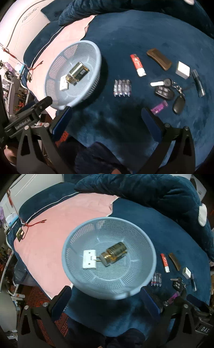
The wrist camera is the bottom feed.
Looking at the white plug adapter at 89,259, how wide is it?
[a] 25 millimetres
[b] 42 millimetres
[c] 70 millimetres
b
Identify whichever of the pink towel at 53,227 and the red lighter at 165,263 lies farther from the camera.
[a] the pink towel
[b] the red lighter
a
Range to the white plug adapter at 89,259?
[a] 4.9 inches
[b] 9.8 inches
b
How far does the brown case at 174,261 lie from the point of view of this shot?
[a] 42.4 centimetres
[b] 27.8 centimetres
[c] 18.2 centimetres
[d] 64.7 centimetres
b
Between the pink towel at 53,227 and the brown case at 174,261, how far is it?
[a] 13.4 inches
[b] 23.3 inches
b
